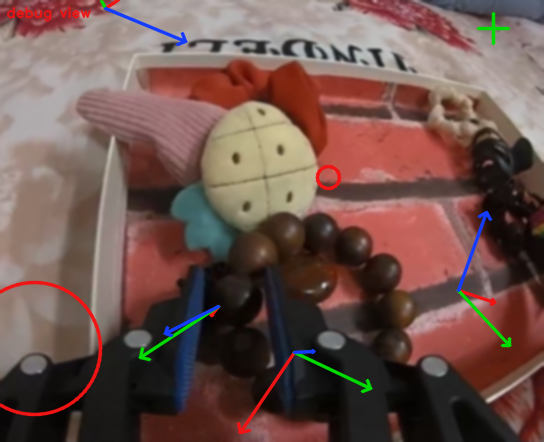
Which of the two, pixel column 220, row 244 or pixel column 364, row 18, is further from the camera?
pixel column 364, row 18
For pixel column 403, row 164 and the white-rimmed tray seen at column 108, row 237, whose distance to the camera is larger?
pixel column 403, row 164
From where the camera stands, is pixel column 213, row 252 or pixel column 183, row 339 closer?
pixel column 183, row 339
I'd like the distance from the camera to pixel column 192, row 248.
0.147 meters
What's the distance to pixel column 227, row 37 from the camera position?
0.307 meters
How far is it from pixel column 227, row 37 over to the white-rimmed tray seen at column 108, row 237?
0.261 meters
